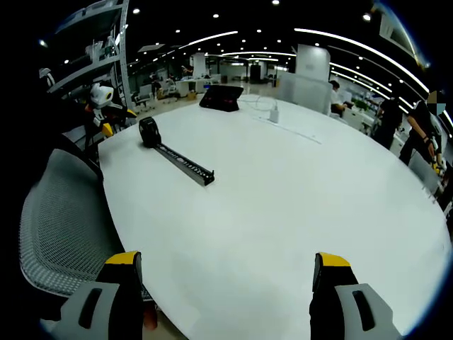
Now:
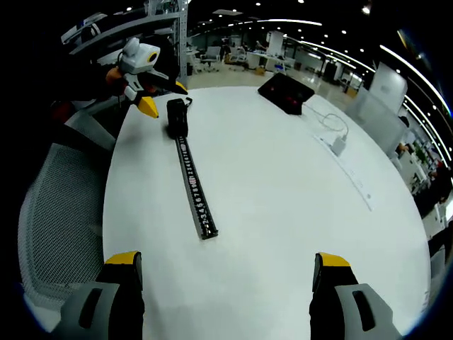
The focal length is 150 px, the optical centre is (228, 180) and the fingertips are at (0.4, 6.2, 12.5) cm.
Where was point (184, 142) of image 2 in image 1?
[162, 145]
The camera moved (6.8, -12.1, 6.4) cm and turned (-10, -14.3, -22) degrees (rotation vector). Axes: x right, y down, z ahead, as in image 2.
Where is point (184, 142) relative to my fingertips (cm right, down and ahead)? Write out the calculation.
Same point in image 1: (162, 145)
Lens distortion: too large to triangulate
Depth ≈ 32.3 cm
Right of the camera ≈ -9.9 cm
Down from the camera ≈ -8.6 cm
Offset = (right, down, depth) - fingertips = (-9.9, -8.6, 32.3) - (0.4, 6.2, 12.5) = (-10.3, -14.8, 19.8) cm
Would the fingertips close on that exact spot? no
